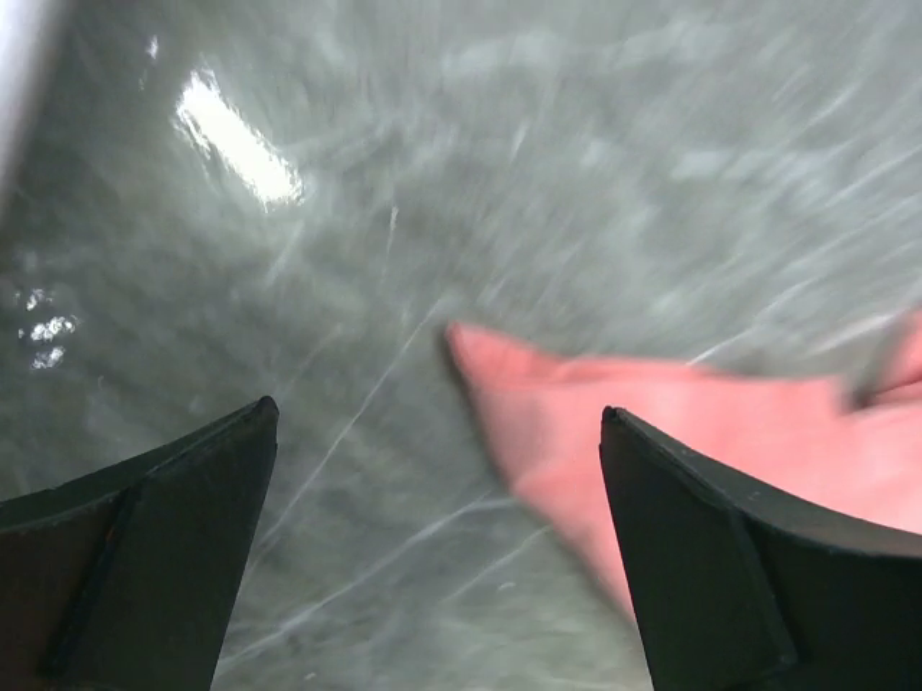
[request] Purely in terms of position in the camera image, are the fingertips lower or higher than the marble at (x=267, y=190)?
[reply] lower
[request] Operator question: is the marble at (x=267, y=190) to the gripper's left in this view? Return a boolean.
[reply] true
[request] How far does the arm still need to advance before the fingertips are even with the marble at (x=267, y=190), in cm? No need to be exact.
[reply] around 5 cm
